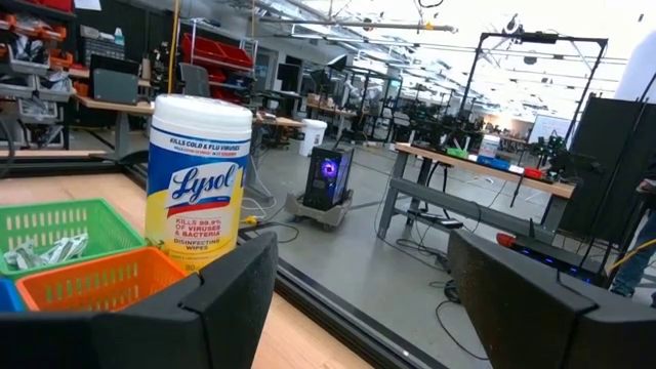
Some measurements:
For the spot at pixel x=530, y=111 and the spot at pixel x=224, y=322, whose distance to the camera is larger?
The spot at pixel x=530, y=111.

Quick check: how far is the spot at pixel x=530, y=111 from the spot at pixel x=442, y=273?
Roughly 2.60m.

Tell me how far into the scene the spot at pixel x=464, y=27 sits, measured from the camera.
Roughly 4.18m.

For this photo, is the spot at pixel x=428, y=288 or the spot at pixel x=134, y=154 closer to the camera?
The spot at pixel x=134, y=154.

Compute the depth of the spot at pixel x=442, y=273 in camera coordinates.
Roughly 2.28m.

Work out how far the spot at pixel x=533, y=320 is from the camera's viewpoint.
Roughly 0.07m.

